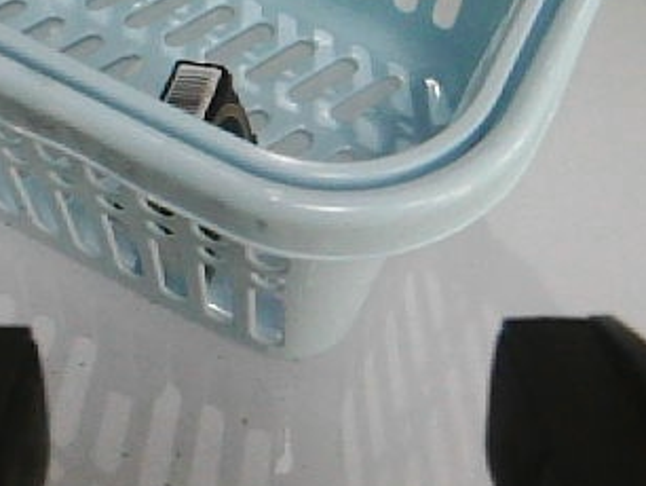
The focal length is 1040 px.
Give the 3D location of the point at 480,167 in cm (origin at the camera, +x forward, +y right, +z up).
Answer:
(24.8, 3.7, 1.8)

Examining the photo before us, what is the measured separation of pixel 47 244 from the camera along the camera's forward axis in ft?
1.396

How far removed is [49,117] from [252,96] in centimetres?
22.2

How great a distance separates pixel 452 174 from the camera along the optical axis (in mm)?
246

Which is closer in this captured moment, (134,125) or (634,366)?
(634,366)

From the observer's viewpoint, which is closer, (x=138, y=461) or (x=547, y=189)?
(x=138, y=461)

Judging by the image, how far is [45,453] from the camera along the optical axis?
11.7 cm

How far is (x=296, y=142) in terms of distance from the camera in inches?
18.03

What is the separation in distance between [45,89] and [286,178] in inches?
2.48

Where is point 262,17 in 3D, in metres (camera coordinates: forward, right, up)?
(0.487, -0.028, 0.107)

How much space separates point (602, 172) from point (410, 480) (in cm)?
16.6

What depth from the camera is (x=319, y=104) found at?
46.7 cm

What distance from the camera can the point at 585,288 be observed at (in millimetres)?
447

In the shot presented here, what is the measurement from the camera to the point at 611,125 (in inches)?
19.12

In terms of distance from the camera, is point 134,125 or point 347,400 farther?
point 347,400

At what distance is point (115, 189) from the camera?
323 mm

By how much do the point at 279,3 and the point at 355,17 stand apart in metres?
0.038
